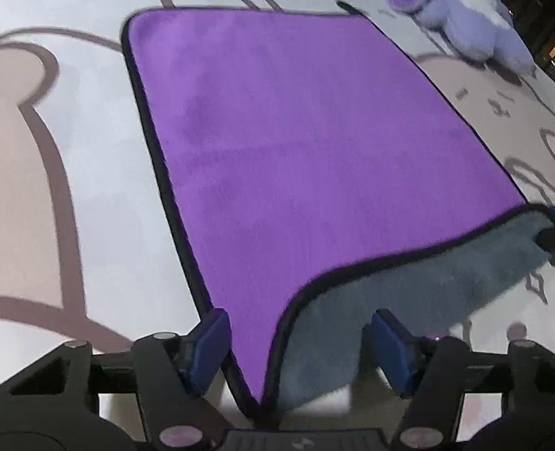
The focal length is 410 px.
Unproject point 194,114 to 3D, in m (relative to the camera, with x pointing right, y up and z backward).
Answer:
(-0.054, 0.071, -0.253)

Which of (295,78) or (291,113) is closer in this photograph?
(291,113)

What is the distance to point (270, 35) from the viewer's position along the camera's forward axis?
34.4cm

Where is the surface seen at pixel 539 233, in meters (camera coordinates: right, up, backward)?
(0.205, -0.007, -0.273)

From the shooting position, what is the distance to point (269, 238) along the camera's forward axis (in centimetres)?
21.5

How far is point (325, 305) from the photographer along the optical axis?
17.2 centimetres

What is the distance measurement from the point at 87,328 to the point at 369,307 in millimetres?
130

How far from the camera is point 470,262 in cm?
22.8

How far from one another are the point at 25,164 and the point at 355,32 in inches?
13.81

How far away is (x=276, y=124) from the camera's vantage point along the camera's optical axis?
0.27 metres

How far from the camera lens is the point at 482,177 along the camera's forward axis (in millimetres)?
315

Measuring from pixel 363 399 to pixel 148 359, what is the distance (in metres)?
0.13

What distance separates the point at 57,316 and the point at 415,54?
0.44 m

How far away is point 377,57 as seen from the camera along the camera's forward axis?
0.38 m

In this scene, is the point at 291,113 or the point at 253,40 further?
the point at 253,40

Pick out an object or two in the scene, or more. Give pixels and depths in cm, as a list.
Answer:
- grey underside (403, 302): 19.4 cm
- bear-patterned desk (3, 153): 20.1 cm
- plush toy (464, 16): 44.6 cm

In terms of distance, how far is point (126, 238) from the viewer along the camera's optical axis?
0.647 feet

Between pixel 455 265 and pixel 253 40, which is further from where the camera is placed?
pixel 253 40
